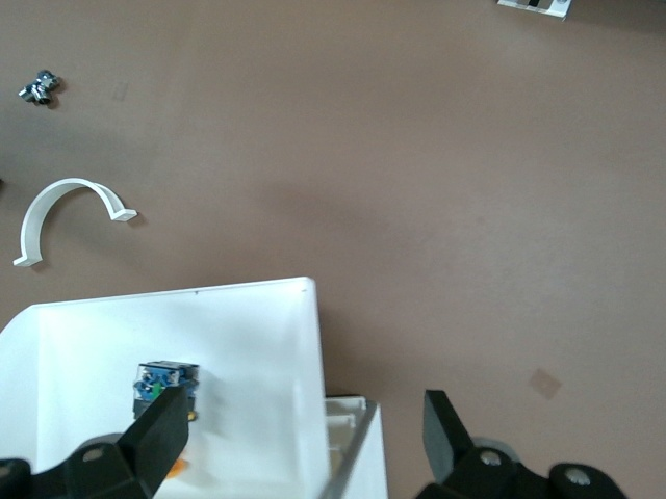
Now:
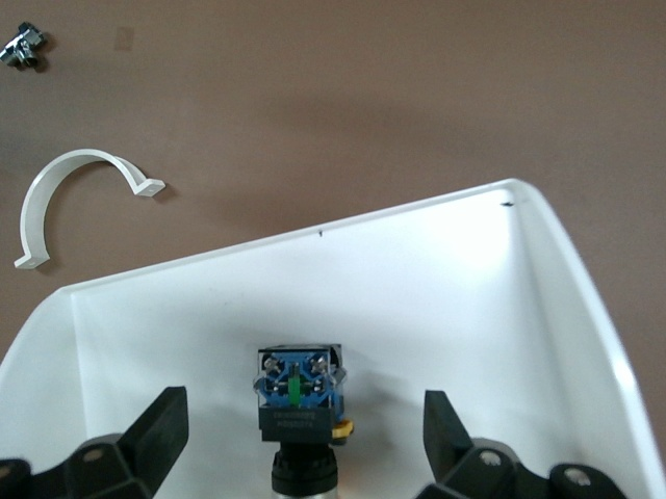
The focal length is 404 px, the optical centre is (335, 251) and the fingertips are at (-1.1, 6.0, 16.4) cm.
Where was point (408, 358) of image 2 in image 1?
[236, 378]
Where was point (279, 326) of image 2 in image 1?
[165, 348]
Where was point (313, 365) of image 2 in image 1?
[168, 377]
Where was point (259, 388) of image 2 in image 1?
[136, 387]
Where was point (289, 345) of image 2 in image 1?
[162, 363]
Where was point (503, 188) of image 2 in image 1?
[304, 281]
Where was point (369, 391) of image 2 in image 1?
[211, 396]
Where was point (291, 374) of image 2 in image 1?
[156, 381]
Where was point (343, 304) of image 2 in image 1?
[204, 339]
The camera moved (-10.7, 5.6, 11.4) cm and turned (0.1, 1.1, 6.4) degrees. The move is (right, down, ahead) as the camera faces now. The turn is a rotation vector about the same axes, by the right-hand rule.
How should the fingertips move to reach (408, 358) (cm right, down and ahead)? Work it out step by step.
Match in image 1: (236, 378)
Lens distortion: small
Corrected for the turn = (236, 378) rotated by (-0.1, -1.1, -6.4) degrees = (243, 390)
Disparity in x = 243 − 408 = -165 px
Pixels from centre = 243 − 335 = -92 px
Depth = (focal length × move right − pixels from centre × move ahead) ÷ disparity = (404 × (-10.7) − (-92) × 11.4) ÷ (-165) = (-4322.8 − (-1048.8)) ÷ (-165) = -3274 ÷ (-165) = 19.8 cm
Right of the camera = (x − centre x) × depth ÷ focal length = (408 − 335) × 19.8 ÷ 404 = 3.6 cm
Down from the camera = (y − centre y) × depth ÷ focal length = (358 − 251) × 19.8 ÷ 404 = 5.2 cm
Offset = (right, down, depth) − fingertips = (3.6, 5.2, 19.8) − (-1.1, 6.0, 16.4) = (4.7, -0.8, 3.4) cm
Between the fingers? no
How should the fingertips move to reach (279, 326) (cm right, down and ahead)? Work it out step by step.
Match in image 1: (165, 348)
Lens distortion: small
Corrected for the turn = (165, 348) rotated by (-0.1, -1.1, -6.4) degrees = (168, 368)
Disparity in x = 168 − 279 = -111 px
Pixels from centre = 168 − 335 = -167 px
Depth = (focal length × move right − pixels from centre × move ahead) ÷ disparity = (404 × (-10.7) − (-167) × 11.4) ÷ (-111) = (-4322.8 − (-1903.8)) ÷ (-111) = -2419 ÷ (-111) = 21.8 cm
Right of the camera = (x − centre x) × depth ÷ focal length = (279 − 335) × 21.8 ÷ 404 = -3.0 cm
Down from the camera = (y − centre y) × depth ÷ focal length = (326 − 251) × 21.8 ÷ 404 = 4.0 cm
Offset = (right, down, depth) − fingertips = (-3.0, 4.0, 21.8) − (-1.1, 6.0, 16.4) = (-1.9, -2.0, 5.4) cm
Between the fingers? no
